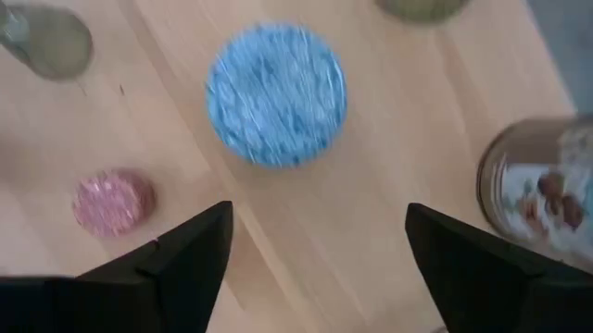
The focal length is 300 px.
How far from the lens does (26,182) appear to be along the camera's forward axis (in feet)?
0.996

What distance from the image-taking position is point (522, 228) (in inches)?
5.79

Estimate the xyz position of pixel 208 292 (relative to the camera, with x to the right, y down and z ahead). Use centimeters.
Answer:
(-2.4, 3.6, 8.4)

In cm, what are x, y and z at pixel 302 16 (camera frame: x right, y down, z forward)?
(0.4, -8.2, 16.5)

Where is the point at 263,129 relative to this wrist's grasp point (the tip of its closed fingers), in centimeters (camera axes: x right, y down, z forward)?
(-2.3, -3.3, 1.0)

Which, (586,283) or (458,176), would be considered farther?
(458,176)

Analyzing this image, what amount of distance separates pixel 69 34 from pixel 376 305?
34.9 centimetres

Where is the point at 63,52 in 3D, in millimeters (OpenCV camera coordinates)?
(-219, -107, 281)

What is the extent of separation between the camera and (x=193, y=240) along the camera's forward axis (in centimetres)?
7.4

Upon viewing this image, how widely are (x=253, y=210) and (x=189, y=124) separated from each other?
0.175m

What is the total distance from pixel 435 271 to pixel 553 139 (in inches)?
4.02

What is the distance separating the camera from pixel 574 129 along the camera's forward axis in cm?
13.3

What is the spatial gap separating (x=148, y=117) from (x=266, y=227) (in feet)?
0.679

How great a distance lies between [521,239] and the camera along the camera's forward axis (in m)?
0.154

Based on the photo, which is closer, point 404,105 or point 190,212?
point 404,105

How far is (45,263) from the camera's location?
1.015 feet

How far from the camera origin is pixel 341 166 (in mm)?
171

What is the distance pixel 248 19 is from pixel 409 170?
4.86 inches

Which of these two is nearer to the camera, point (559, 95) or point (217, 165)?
point (559, 95)

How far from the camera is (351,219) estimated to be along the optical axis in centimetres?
17.3

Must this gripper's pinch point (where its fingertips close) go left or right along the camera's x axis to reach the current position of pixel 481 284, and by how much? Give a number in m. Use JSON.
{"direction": "right", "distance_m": 0.033}

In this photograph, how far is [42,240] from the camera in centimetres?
30.8

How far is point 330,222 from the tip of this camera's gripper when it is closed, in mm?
66

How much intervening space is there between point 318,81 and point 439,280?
0.081m

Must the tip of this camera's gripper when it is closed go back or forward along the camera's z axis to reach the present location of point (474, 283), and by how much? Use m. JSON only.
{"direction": "back", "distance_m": 0.037}

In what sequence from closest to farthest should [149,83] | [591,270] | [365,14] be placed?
[591,270]
[365,14]
[149,83]

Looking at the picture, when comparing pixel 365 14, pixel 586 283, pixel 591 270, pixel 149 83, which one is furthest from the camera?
pixel 149 83
